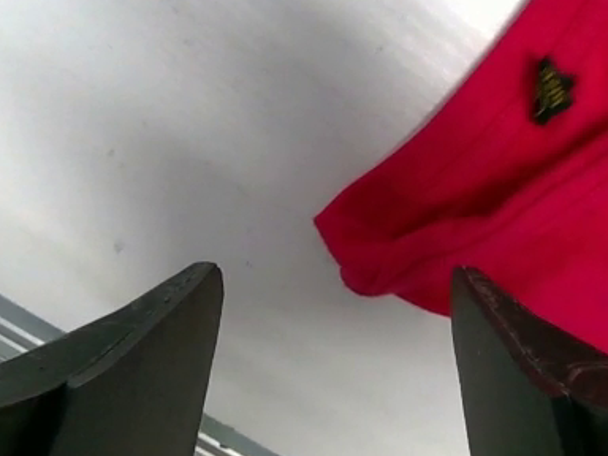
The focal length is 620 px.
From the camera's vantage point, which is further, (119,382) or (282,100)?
(282,100)

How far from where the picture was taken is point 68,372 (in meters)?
0.086

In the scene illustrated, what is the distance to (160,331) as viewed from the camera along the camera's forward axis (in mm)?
107

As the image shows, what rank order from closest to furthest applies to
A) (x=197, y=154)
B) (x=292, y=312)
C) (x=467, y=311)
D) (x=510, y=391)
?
(x=510, y=391) → (x=467, y=311) → (x=197, y=154) → (x=292, y=312)

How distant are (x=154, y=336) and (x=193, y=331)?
0.022 meters

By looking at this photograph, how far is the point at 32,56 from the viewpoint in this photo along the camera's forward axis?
195 mm

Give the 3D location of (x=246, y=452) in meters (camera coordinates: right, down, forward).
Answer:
(-0.023, 0.091, 0.258)

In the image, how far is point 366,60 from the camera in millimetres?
179

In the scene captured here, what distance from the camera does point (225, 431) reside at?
254mm

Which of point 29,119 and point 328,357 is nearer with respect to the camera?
point 29,119

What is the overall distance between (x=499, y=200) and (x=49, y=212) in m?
0.150

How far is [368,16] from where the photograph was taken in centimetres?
17.3

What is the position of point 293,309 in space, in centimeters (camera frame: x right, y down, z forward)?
(-0.3, 2.9, 22.1)

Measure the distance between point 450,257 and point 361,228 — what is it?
2.9 cm

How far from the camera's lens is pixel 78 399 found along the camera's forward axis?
78 millimetres

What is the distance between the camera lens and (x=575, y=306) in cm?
19.4

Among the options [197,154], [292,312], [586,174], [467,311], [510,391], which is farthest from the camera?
[292,312]

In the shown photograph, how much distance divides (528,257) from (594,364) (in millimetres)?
111

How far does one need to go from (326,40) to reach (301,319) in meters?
0.097

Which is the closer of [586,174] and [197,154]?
[586,174]

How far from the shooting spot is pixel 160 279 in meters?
0.225

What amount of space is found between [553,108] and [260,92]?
85 mm

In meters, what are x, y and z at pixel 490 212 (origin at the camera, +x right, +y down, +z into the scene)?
(0.057, -0.005, 0.186)
